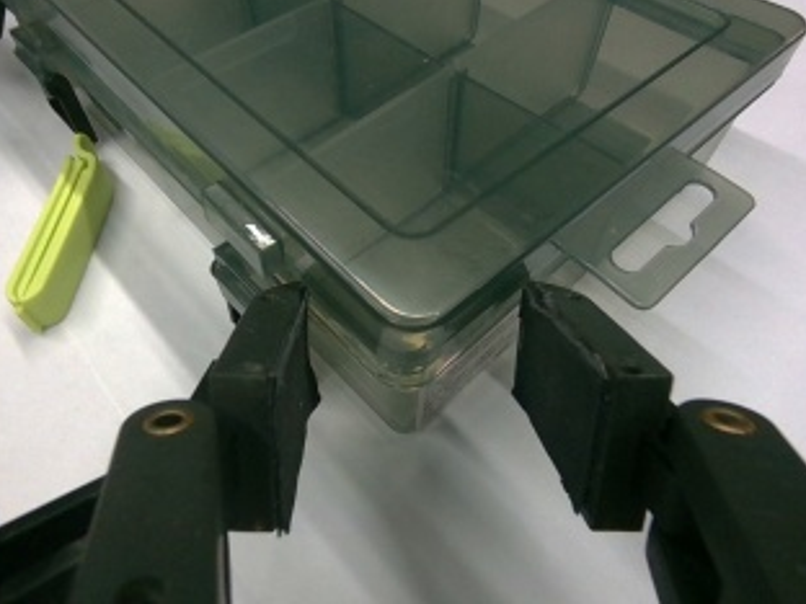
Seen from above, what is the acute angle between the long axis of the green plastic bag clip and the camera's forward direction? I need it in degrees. 2
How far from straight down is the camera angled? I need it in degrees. 34
